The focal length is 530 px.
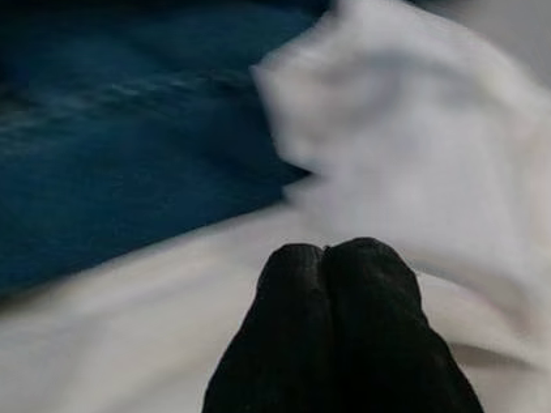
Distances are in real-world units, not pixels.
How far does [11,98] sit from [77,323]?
8.3 cm

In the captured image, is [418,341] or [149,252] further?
[149,252]

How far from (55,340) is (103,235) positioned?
0.128 feet

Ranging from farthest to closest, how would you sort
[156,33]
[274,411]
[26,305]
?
[156,33]
[26,305]
[274,411]

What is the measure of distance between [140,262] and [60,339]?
1.43 inches

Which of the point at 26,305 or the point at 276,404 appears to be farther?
the point at 26,305

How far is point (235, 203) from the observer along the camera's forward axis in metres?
0.203

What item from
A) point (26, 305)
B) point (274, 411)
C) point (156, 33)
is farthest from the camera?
point (156, 33)

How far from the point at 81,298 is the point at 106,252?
1.8 centimetres

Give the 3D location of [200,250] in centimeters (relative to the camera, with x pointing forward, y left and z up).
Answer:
(19.1, 2.7, -1.6)

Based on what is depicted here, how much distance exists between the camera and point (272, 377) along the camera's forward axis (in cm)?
6.2

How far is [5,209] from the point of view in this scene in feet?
0.566

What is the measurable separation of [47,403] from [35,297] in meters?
0.034

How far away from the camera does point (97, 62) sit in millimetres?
197

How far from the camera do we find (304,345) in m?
0.065

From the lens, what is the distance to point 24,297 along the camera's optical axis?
16.5 centimetres

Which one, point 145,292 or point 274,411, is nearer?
point 274,411

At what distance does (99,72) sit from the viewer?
19.7 centimetres

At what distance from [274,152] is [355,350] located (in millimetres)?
152

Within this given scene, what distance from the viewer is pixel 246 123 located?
212 mm

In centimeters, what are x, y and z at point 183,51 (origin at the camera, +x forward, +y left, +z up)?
(20.9, 3.6, 6.1)

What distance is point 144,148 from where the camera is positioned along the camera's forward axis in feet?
0.647

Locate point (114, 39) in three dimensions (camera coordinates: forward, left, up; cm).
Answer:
(20.1, 6.1, 6.3)
